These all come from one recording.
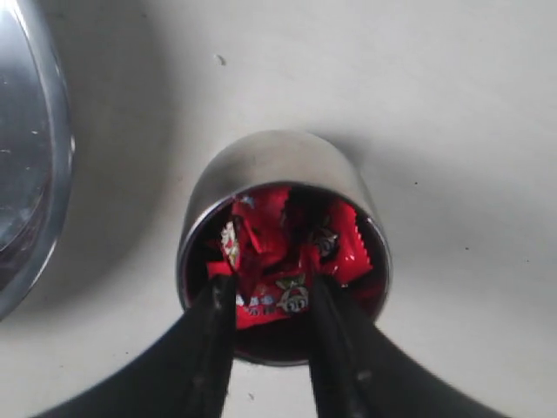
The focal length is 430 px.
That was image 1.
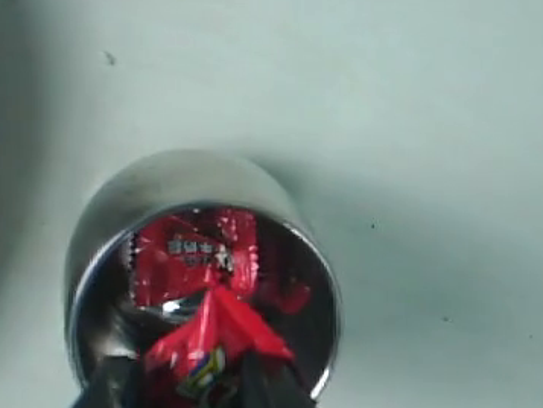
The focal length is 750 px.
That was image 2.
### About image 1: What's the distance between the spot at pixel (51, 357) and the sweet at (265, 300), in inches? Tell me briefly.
roughly 6.4in

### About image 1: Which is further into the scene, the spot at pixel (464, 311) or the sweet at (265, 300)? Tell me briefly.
The spot at pixel (464, 311) is further away.

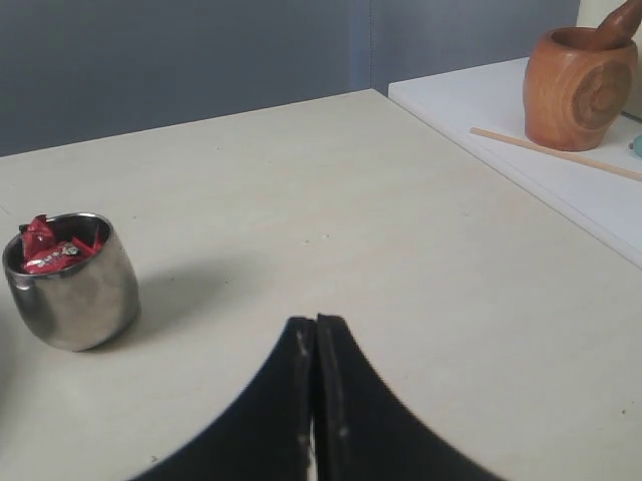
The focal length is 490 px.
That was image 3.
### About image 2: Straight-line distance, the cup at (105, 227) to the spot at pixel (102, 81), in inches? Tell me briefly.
Best guess: 2.7in.

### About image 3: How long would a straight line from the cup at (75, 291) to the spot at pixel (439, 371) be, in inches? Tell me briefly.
The distance is about 9.2in.

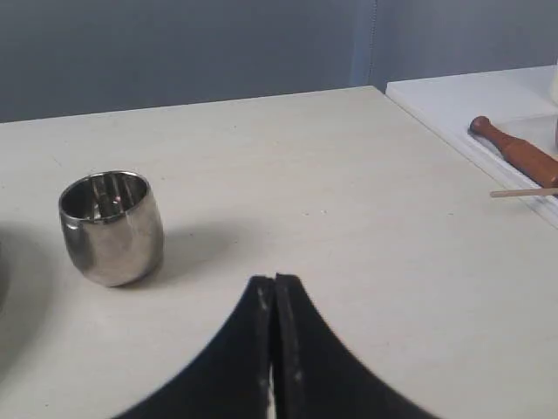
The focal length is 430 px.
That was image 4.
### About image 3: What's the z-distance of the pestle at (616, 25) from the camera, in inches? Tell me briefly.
It's 18.3in away.

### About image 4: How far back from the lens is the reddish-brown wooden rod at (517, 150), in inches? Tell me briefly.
That's 19.0in.

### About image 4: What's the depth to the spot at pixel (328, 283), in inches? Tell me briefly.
The spot at pixel (328, 283) sits about 14.1in away.

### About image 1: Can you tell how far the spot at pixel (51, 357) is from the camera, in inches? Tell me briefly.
Estimated at 9.3in.

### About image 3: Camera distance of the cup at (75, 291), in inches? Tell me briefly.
12.2in, roughly.

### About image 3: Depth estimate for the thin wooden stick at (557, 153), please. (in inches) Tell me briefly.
Maybe 20.1in.

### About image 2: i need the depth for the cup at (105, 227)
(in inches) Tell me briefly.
The camera is 7.2in from the cup at (105, 227).

